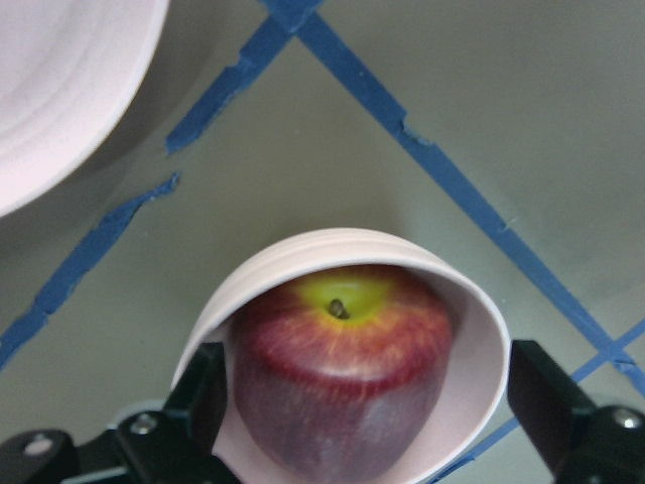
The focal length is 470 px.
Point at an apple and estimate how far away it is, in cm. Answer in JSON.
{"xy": [341, 350], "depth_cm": 14.5}
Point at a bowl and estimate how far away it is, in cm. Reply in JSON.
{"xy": [478, 365], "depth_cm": 17.9}
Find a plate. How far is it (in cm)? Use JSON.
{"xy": [75, 57], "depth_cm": 13.5}
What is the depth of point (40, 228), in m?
0.171
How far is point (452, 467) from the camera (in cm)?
28.7
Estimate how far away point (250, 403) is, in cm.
15.4
